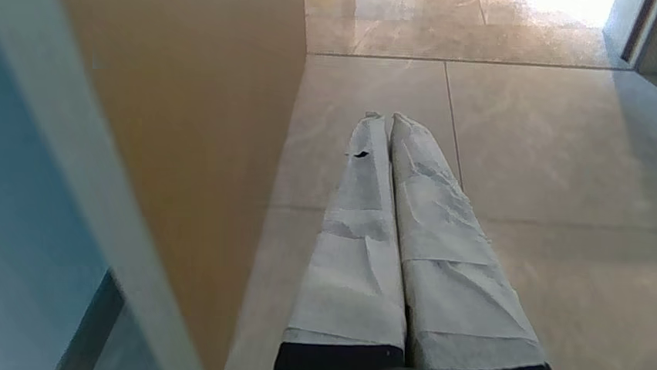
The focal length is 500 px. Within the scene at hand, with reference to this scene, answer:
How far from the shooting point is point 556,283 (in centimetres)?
91.3

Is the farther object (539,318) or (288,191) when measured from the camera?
(288,191)

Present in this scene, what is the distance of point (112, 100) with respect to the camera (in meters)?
0.399

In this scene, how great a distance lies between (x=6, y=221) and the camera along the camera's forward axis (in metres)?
0.605

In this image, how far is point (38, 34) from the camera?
343 mm

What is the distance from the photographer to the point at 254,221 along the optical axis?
931 mm

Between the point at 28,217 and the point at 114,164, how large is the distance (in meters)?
0.306

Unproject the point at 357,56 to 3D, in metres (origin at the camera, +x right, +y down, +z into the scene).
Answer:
(0.088, -0.387, 1.494)

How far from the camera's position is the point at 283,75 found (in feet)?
3.692

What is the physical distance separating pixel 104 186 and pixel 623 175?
43.11 inches

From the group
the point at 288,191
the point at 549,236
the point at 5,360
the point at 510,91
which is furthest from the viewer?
the point at 510,91

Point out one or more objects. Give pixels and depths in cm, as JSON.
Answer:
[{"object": "floor", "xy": [618, 180], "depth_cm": 110.6}]

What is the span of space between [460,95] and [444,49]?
25.5 cm

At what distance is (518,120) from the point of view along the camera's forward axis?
1267mm

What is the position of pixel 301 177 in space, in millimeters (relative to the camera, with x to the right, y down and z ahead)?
(-60, -18, 1120)

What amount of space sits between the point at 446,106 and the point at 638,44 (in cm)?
63.1

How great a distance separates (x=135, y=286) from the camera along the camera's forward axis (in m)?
0.545

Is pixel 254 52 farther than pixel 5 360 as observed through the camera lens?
Yes
